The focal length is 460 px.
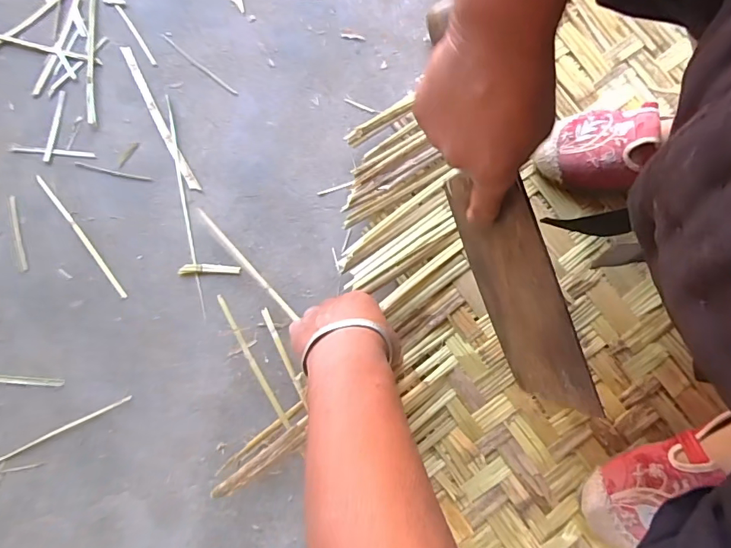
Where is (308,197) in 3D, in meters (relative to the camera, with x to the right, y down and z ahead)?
(-0.062, -0.083, 0.499)

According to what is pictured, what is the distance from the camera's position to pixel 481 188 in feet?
0.99

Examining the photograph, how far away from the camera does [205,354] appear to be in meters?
0.46

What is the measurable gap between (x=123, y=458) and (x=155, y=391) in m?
0.07

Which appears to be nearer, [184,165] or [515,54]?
[515,54]

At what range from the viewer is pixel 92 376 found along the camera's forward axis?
0.46 meters

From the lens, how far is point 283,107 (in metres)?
0.52

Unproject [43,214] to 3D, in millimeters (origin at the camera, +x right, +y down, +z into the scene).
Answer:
(-345, -64, 490)

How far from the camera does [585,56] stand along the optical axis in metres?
0.53

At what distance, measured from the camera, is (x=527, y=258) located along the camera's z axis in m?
0.33

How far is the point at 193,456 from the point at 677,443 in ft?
1.46

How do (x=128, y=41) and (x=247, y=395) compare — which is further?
(x=128, y=41)

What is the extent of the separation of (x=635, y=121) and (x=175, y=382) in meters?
0.52

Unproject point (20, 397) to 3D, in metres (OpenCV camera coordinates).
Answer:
(-0.340, 0.121, 0.451)

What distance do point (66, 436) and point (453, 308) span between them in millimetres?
398

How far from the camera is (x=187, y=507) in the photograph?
1.405ft

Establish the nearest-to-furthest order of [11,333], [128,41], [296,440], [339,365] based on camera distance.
[339,365] → [296,440] → [11,333] → [128,41]

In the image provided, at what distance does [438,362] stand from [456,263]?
102 millimetres

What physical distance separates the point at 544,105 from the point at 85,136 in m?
0.49

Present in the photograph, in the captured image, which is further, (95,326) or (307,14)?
(307,14)

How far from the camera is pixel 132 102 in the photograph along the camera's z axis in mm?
524

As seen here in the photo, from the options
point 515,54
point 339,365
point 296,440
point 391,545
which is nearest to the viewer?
point 391,545

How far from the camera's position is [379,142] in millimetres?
503
